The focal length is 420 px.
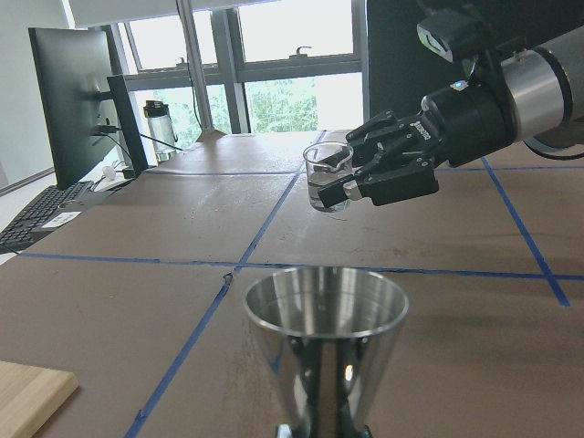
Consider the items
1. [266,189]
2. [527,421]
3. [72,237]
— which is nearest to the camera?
[527,421]

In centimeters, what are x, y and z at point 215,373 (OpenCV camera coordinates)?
(-7.6, 15.1, 42.0)

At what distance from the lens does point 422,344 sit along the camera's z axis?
42.9 centimetres

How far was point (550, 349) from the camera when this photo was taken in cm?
40.4

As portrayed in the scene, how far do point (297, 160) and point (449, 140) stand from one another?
706 millimetres

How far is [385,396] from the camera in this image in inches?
14.75

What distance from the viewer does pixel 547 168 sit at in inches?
32.77

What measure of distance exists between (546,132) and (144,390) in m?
0.445

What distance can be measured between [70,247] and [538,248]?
719mm

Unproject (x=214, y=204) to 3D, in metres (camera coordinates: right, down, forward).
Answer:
(-0.151, -0.032, 0.829)

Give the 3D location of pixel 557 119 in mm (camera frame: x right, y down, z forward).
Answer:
(220, -85, 352)

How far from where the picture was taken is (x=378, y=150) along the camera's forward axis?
38.7 centimetres

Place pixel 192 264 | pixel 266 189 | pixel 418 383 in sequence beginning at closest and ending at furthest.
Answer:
pixel 418 383 → pixel 192 264 → pixel 266 189

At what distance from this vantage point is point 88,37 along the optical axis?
102.9 cm

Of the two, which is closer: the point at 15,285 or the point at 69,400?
the point at 69,400

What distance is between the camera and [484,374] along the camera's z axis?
1.266 feet

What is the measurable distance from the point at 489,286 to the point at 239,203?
1.558ft

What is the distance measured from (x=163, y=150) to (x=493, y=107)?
1117 mm

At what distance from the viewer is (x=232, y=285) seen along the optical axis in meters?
0.564

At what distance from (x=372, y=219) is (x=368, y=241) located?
7.7 centimetres

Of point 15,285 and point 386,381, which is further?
point 15,285

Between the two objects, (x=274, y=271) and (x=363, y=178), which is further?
(x=274, y=271)

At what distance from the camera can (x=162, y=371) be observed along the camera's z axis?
1.409 feet
